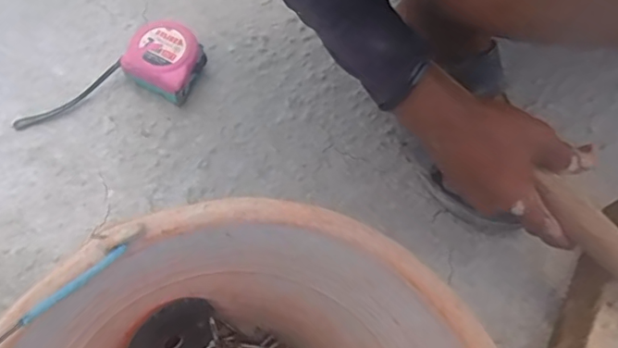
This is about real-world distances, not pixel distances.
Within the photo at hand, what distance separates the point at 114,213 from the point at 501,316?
0.370 meters

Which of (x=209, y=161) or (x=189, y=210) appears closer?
(x=189, y=210)

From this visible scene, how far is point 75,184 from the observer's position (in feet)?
1.703

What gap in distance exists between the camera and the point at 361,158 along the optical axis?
57.7 cm

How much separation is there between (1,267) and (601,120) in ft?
2.093

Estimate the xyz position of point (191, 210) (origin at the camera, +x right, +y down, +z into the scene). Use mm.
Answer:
(-69, 21, 306)

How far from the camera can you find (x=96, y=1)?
61.6 cm

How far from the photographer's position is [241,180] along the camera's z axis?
1.796ft

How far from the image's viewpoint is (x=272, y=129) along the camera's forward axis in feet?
1.885

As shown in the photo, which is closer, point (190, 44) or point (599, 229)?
point (599, 229)

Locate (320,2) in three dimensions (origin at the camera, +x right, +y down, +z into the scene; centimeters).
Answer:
(0.8, -14.0, 43.8)

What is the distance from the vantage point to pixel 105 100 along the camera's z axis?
562 mm

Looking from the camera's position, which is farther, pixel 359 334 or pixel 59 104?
pixel 59 104

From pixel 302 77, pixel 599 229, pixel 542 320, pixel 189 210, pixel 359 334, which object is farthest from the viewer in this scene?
pixel 302 77

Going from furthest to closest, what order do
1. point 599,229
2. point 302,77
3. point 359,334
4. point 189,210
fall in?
point 302,77 > point 599,229 > point 359,334 > point 189,210

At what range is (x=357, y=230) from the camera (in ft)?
1.060

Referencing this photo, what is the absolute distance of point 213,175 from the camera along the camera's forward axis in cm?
54.5

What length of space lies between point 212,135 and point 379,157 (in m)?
0.176

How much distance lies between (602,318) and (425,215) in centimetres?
15.5

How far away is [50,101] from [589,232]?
0.520m

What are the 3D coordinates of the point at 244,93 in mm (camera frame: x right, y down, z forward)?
(-73, -89, 587)

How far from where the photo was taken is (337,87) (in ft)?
2.002

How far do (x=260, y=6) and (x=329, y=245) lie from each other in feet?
1.243
